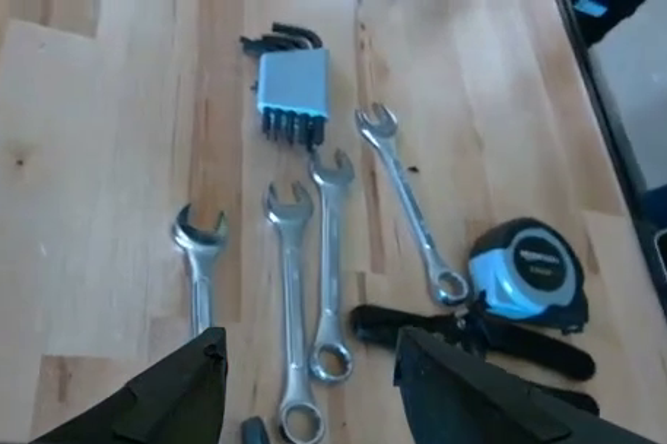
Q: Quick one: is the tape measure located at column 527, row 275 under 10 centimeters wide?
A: Yep.
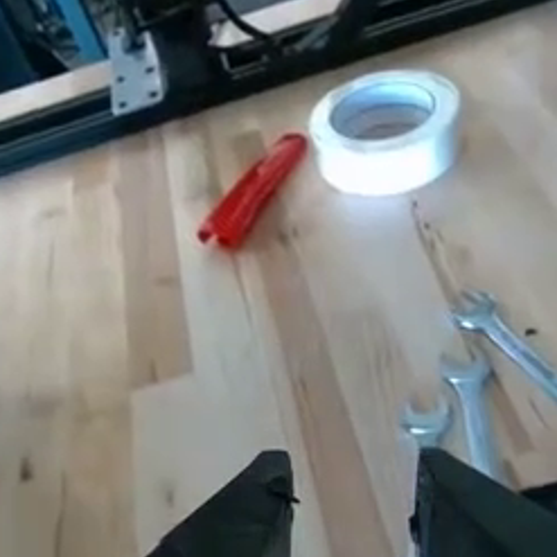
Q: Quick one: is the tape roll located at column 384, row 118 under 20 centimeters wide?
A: Yep.
